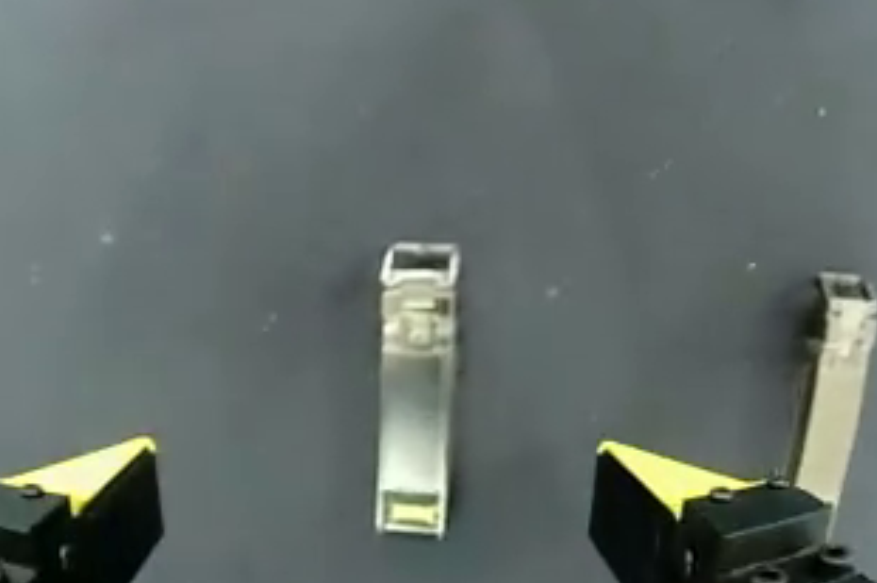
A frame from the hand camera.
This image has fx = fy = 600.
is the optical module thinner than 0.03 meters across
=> yes
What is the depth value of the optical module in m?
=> 0.119 meters
